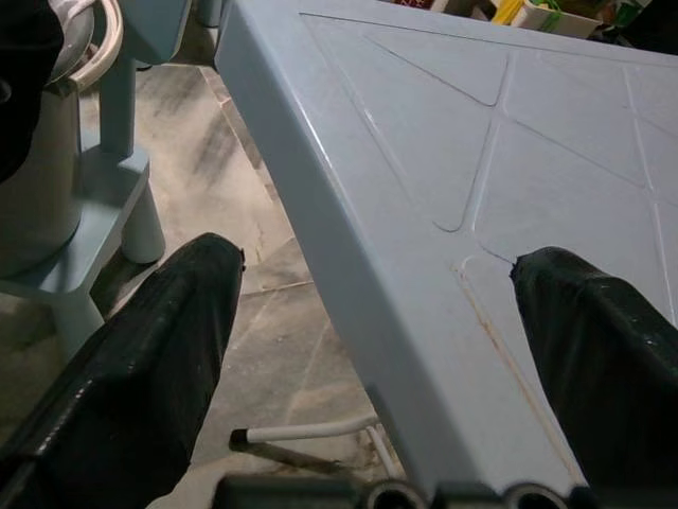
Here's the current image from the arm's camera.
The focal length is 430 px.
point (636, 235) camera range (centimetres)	21.2
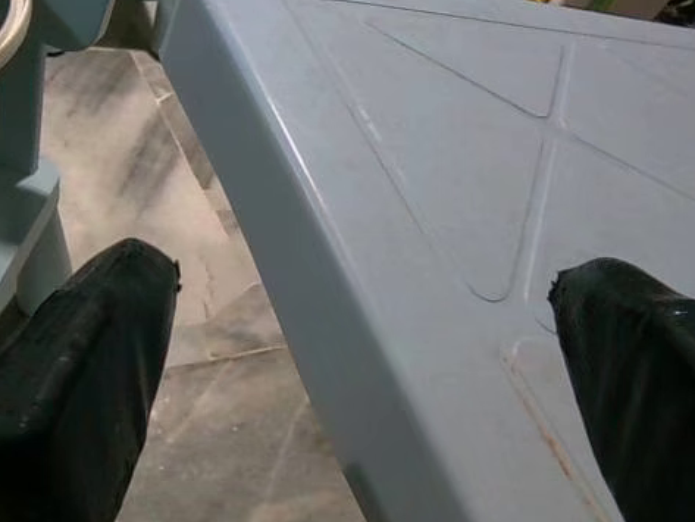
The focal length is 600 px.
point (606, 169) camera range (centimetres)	24.6
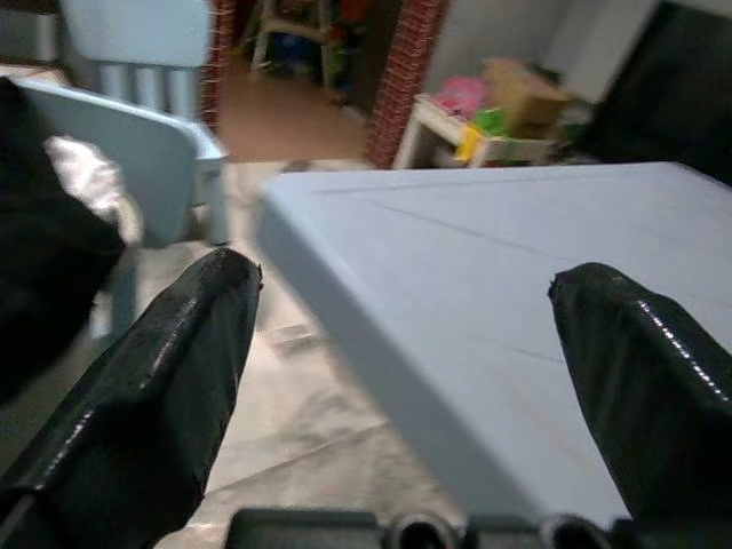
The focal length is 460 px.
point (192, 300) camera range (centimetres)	7.3
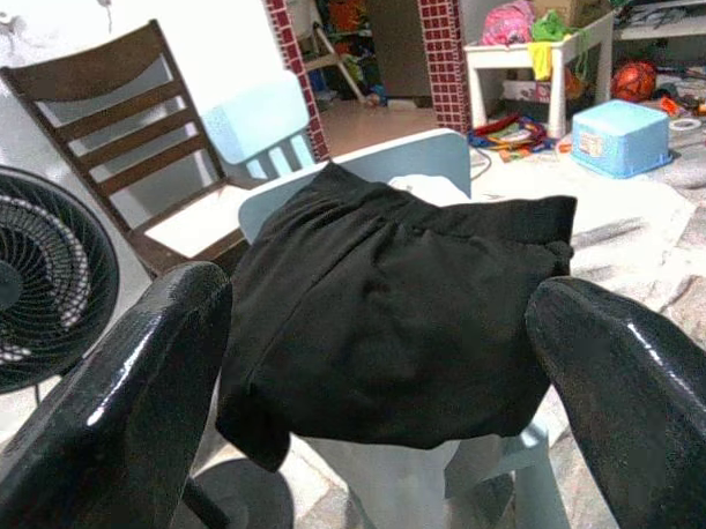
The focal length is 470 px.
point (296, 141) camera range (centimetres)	152.4
